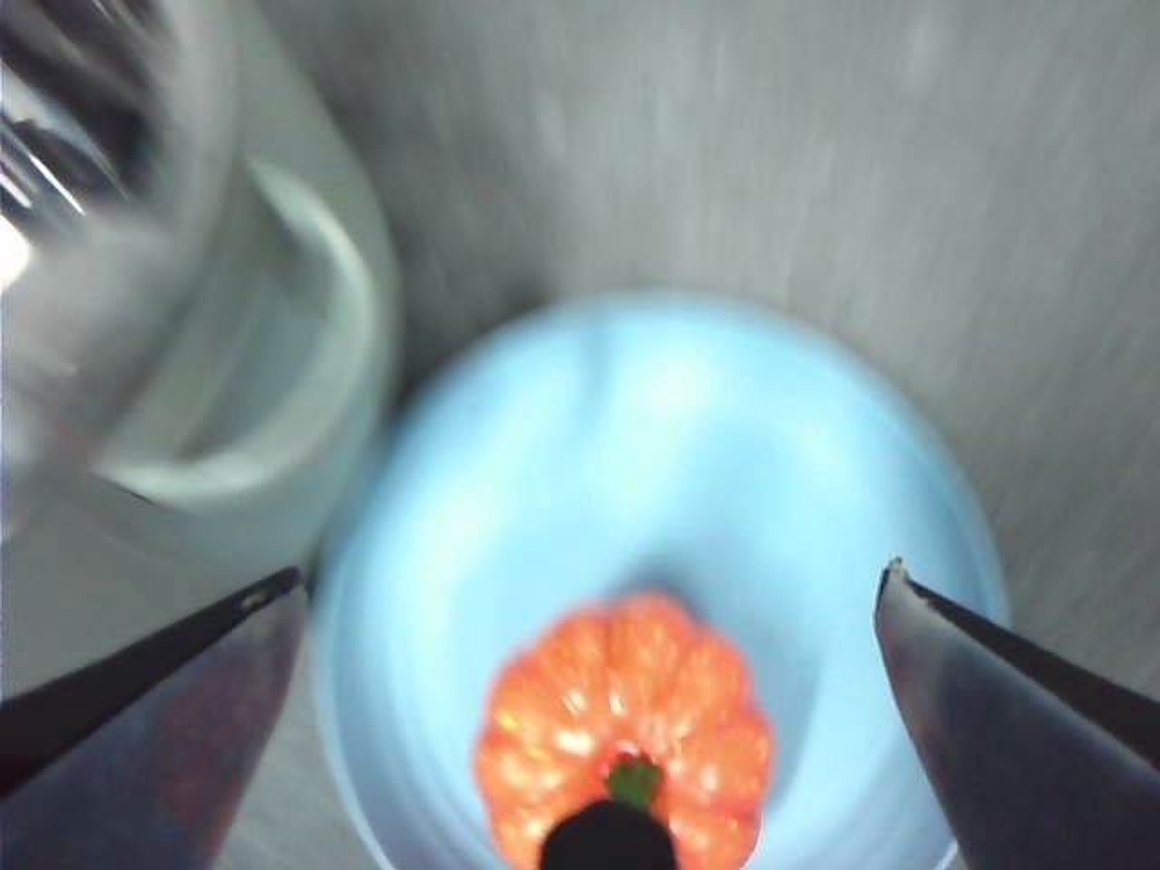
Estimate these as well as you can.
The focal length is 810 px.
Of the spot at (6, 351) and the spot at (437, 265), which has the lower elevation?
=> The spot at (437, 265)
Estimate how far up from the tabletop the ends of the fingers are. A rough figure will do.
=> 5 inches
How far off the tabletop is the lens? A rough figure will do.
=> 11 inches
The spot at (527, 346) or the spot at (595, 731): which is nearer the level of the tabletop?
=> The spot at (527, 346)
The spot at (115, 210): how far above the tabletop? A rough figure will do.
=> 6 inches
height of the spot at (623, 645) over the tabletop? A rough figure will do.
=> 2 inches
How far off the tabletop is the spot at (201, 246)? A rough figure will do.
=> 5 inches
